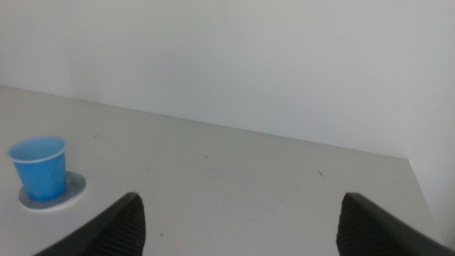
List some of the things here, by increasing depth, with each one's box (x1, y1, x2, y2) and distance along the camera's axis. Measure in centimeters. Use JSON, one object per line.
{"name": "blue plastic cup", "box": [7, 136, 66, 201], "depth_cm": 41.4}
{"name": "gray round coaster", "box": [18, 171, 86, 210], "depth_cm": 48.8}

